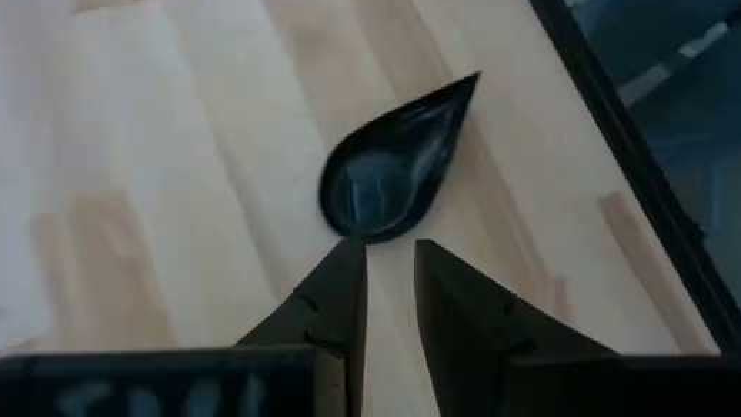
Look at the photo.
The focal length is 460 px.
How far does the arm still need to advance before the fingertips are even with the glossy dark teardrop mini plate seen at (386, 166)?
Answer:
approximately 10.2 cm
